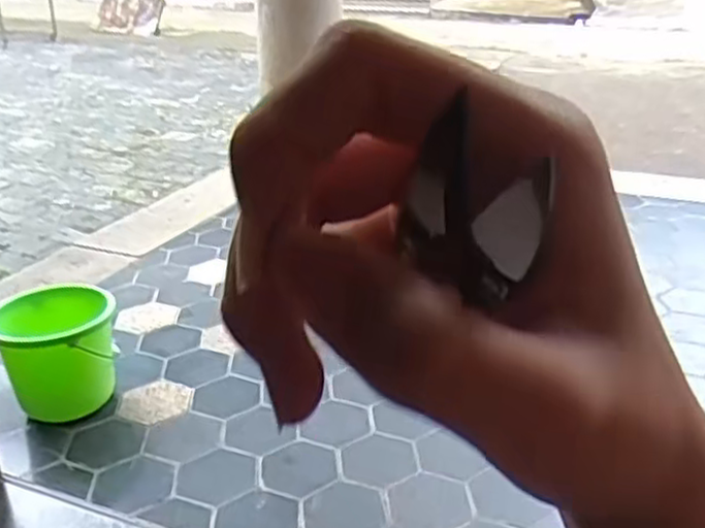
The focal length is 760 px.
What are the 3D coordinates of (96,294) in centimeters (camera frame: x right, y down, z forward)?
(-50.8, 6.1, 154.2)

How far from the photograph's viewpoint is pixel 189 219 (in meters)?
2.600

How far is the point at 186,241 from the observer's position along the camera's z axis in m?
2.345

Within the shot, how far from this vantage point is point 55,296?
5.069 feet

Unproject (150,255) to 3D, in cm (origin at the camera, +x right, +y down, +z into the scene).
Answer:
(-59.0, -2.6, 225.6)

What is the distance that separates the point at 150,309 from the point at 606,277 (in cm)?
195.3

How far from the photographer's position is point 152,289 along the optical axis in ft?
6.838

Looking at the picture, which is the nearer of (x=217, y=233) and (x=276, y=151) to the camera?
(x=276, y=151)

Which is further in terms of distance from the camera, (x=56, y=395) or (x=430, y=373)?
(x=56, y=395)

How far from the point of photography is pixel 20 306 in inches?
59.79

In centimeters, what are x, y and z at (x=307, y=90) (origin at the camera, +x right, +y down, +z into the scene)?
(-0.7, -2.5, 11.2)

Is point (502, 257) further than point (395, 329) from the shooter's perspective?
Yes

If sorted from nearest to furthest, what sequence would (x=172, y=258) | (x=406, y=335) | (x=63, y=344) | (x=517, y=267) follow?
(x=406, y=335) → (x=517, y=267) → (x=63, y=344) → (x=172, y=258)

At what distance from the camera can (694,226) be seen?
2429 millimetres

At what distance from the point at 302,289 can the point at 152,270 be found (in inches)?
83.98

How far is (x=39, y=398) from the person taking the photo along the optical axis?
145.9 cm

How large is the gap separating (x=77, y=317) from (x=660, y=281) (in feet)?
4.914

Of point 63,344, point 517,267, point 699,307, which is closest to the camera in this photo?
point 517,267

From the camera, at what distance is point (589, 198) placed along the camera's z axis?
124 mm

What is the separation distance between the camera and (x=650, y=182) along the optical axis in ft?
9.074

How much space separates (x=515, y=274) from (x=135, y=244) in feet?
7.677

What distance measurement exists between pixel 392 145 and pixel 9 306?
1.536 metres
